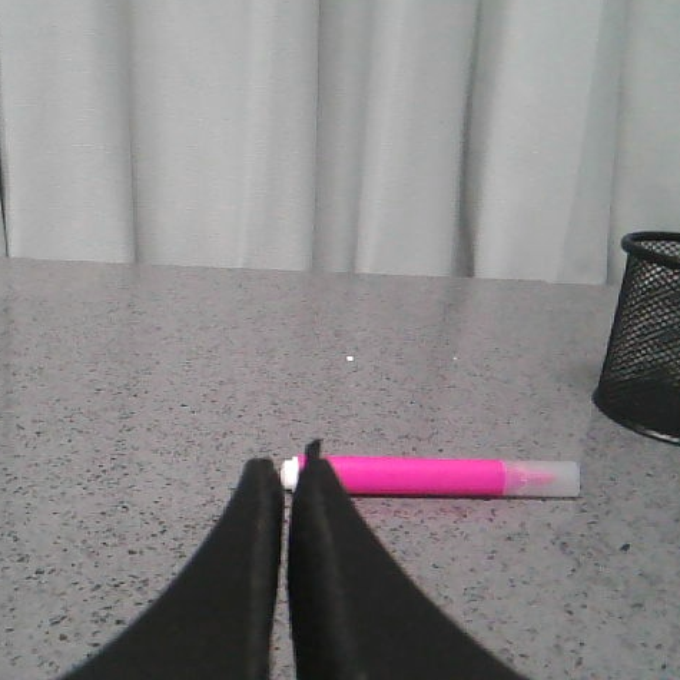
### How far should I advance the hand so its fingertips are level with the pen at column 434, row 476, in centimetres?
16.4 cm.

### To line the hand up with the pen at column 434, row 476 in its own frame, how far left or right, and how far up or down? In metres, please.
0.065 m right; 0.104 m down.

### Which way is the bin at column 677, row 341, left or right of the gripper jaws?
Right.

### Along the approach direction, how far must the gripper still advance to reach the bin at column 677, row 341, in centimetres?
23.5 cm.

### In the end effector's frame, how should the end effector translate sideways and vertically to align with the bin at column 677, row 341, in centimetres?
20.2 cm right; 7.2 cm down.

